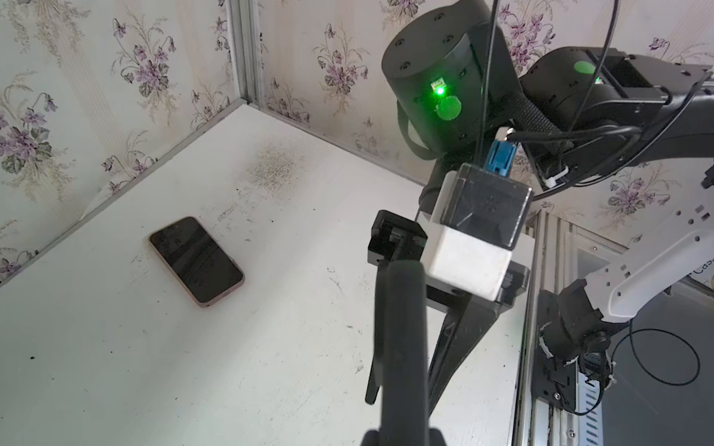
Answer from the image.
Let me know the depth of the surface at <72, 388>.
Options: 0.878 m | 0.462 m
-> 0.462 m
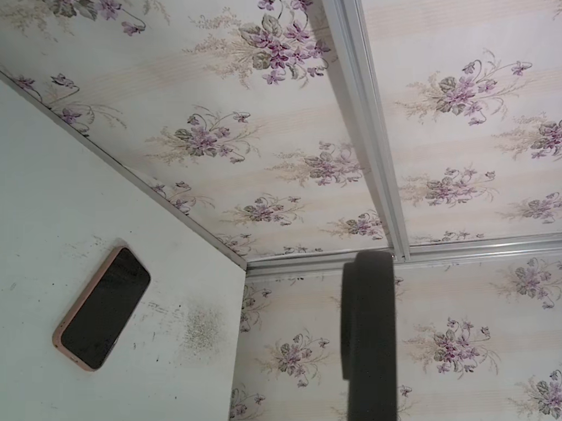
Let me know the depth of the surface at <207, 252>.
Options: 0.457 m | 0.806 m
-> 0.806 m
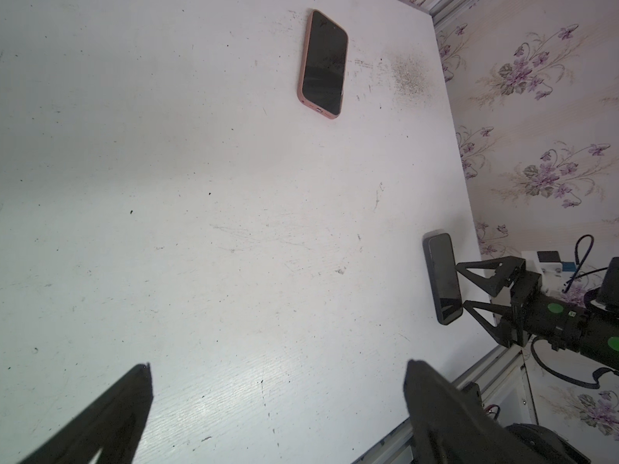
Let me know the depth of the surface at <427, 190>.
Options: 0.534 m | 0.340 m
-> 0.534 m
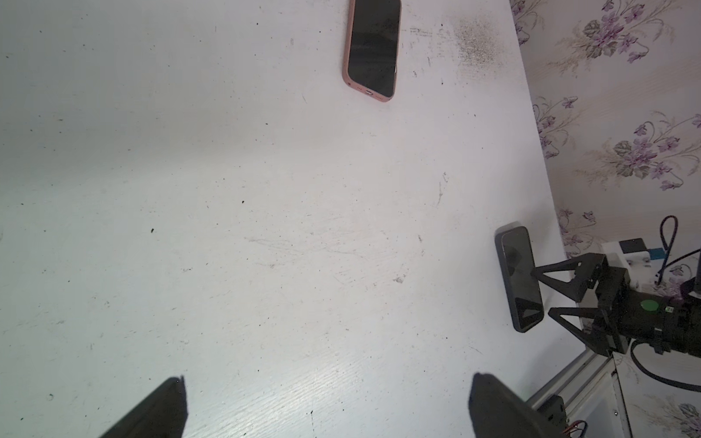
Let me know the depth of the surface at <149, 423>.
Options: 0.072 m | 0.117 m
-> 0.072 m
